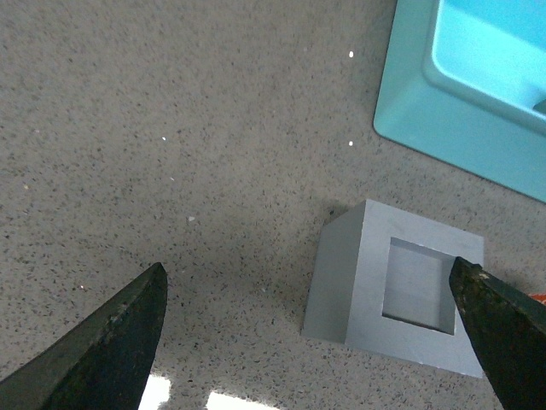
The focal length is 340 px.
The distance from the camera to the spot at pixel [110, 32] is 29.8 cm.
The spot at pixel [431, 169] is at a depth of 33.6 cm.
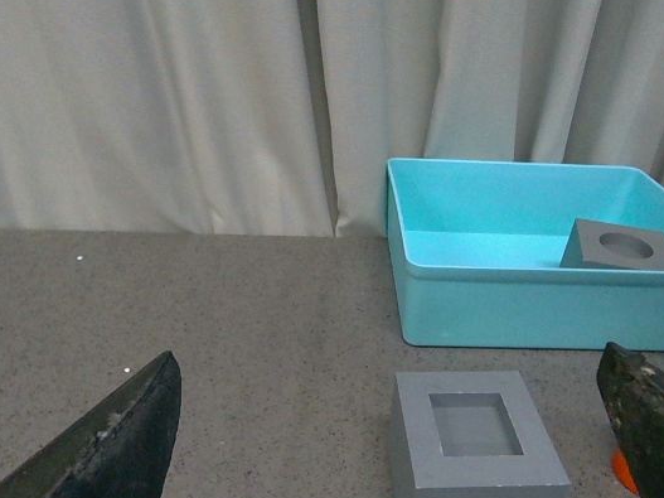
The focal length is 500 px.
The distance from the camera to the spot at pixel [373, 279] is 58.1 cm.
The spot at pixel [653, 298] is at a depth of 43.7 cm.
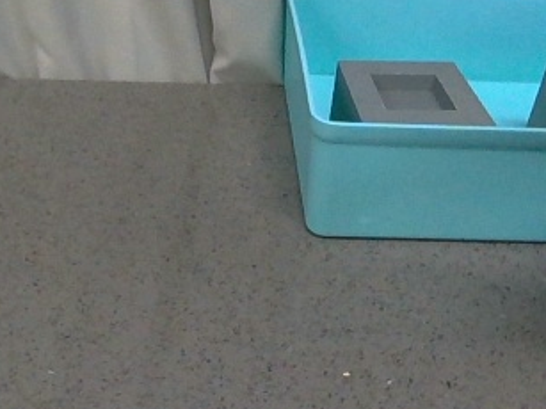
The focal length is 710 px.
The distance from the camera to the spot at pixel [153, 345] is 41.4 cm.
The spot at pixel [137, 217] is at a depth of 49.8 cm.
